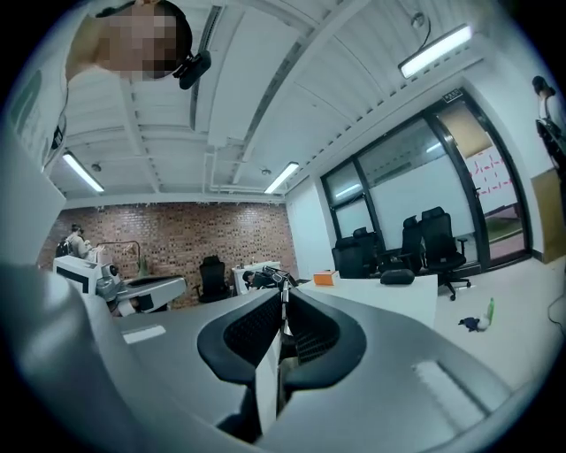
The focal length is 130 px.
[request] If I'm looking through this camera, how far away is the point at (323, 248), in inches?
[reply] Close to 118 in.
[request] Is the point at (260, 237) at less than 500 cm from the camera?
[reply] Yes.
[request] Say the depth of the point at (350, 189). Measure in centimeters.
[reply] It's roughly 261 cm from the lens.
